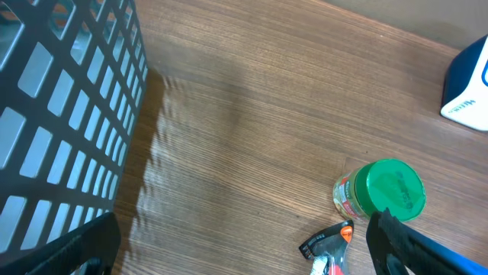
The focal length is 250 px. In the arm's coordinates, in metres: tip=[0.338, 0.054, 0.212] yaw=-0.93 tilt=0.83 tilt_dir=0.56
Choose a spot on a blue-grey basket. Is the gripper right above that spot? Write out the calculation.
Blue-grey basket: pixel (73, 67)
Going straight down, the gripper lands at: (225, 231)
Error right in the picture ≈ -0.103 m
Error up in the picture ≈ 0.092 m
Picture right, in the arm's axes = (cos(yaw), sin(yaw)) = (cos(-0.93), sin(-0.93)) = (0.598, -0.802)
Picture up, in the arm's axes = (-sin(yaw), cos(yaw)) = (0.802, 0.598)
Move = error right * picture right + error up * picture up = -0.103 * (0.598, -0.802) + 0.092 * (0.802, 0.598) = (0.012, 0.138) m
New position = tip + move = (0.338, 0.054) + (0.012, 0.138) = (0.350, 0.192) m
Length of the move = sqrt(0.012^2 + 0.138^2) = 0.139 m
Lined up (within 0.02 m)? 0.139 >= 0.02, so no
